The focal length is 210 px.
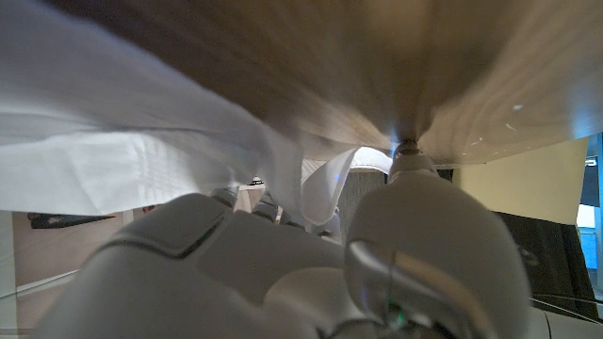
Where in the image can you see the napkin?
(112, 161)

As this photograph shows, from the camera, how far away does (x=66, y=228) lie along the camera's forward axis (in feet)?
1.360

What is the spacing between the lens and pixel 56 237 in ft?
1.323

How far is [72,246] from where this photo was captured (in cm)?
41.9

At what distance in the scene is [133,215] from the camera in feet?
1.685

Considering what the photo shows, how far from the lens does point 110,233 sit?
1.545 feet
